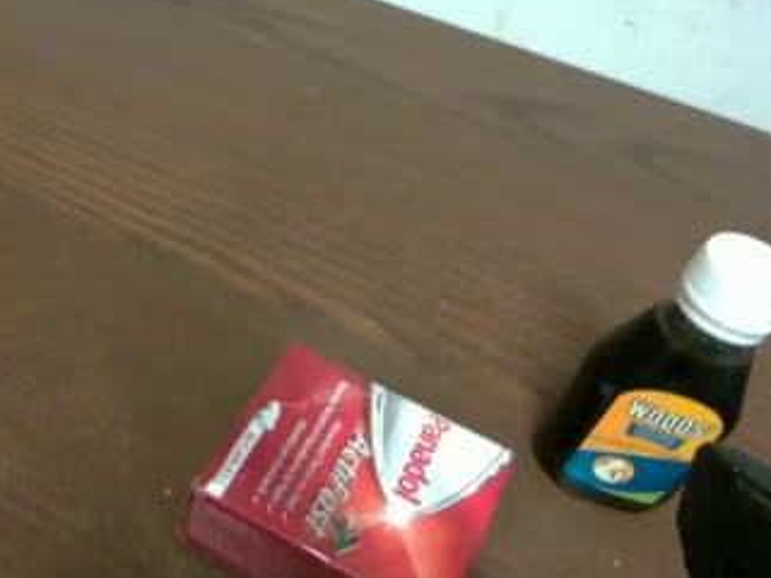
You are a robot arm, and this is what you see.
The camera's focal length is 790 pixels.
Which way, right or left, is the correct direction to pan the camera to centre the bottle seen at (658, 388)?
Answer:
right
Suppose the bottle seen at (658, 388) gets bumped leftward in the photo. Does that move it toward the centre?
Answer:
yes
